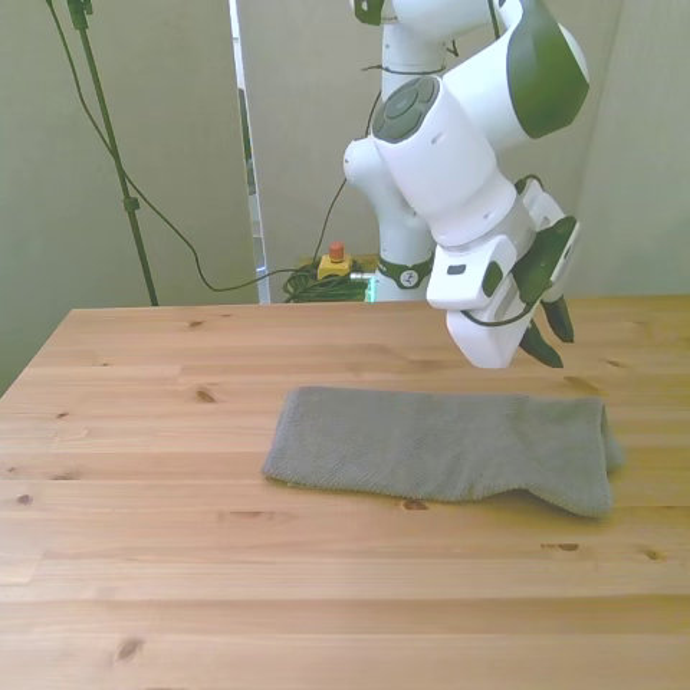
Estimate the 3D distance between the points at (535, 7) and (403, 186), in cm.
20.2
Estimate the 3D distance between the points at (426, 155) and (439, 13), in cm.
28.6
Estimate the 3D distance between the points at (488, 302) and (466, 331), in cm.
3.5
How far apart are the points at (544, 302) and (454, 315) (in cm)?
14.3
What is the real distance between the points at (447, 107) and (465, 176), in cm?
5.7
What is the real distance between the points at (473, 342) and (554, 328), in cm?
16.5
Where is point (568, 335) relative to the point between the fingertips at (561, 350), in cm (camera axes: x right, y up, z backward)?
0.8, 1.7, 0.2
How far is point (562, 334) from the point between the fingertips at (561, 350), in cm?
1.9
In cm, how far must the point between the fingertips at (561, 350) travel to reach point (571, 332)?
2.3
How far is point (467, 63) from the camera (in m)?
0.53
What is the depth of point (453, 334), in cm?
56.0
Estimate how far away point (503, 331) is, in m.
0.56
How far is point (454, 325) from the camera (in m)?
0.55
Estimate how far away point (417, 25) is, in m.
0.68
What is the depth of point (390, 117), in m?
0.48
